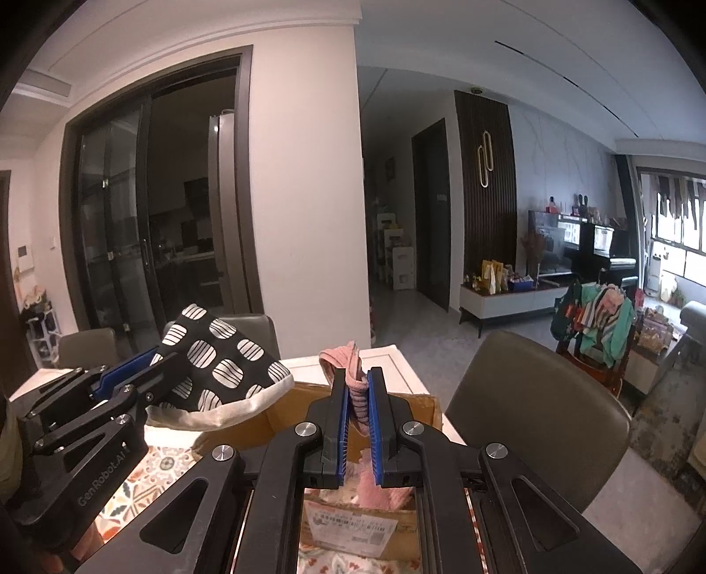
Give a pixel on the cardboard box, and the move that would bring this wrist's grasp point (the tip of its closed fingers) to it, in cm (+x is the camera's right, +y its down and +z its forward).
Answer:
(283, 411), offset (-9.9, 10.5, 20.3)

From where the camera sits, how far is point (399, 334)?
8.142 ft

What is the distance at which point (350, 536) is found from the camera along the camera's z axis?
0.596 feet

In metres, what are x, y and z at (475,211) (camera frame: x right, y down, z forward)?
(1.093, -0.857, 2.253)

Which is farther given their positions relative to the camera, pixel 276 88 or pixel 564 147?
pixel 564 147

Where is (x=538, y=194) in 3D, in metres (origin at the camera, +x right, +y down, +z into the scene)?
(1.965, -1.190, 2.299)

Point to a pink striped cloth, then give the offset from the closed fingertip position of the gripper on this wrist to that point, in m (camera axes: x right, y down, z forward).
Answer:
[353, 389], offset (-0.002, -0.004, -0.027)

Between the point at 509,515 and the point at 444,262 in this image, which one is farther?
the point at 444,262

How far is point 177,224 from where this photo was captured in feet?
9.982

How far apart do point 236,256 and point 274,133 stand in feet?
2.352

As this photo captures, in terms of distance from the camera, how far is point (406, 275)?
11.889ft

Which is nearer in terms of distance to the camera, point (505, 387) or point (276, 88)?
point (505, 387)

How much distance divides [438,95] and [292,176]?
201.2cm

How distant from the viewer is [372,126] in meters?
3.154

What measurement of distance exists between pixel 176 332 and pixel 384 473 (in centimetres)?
15.1

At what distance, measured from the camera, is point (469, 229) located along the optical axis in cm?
229.9

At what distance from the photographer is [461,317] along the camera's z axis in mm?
2547

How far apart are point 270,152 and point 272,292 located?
74.7 cm

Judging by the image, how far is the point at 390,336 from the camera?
7.957 ft
